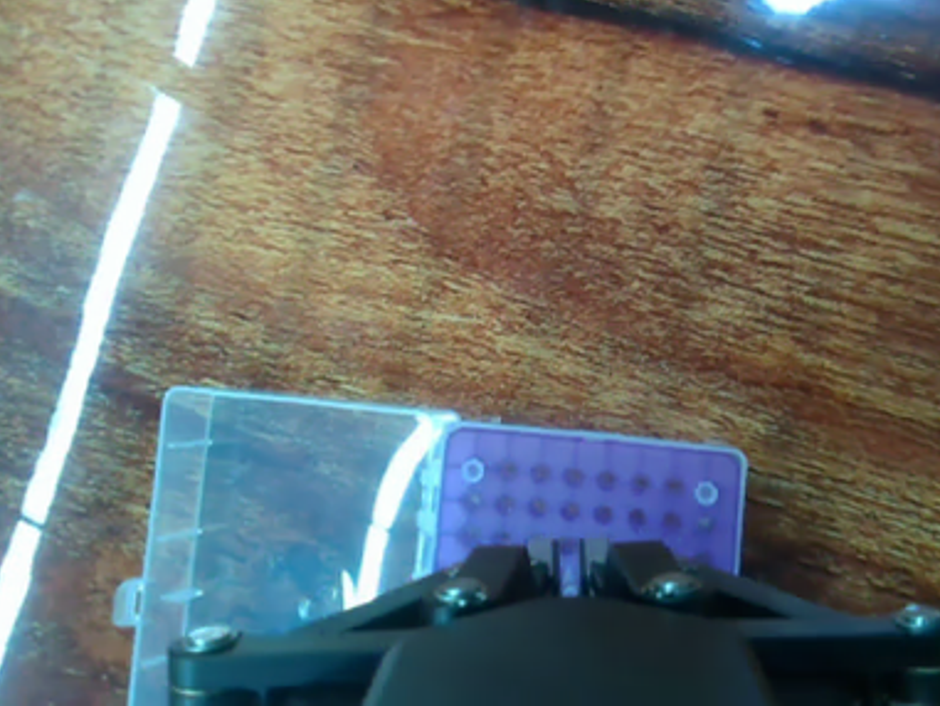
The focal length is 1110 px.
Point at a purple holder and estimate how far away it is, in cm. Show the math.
Pixel: (539, 482)
Edge pixels: (443, 494), (742, 509)
Apparent size = sqrt((742 - 443)**2 + (509 - 494)**2) = 299 px
Actual size ~ 7.9 cm
Depth = focal length * actual size / apparent size = 1110 * 7.9 / 299 = 29.3 cm
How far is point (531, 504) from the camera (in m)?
0.296
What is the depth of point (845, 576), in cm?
33.3
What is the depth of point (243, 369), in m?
0.352
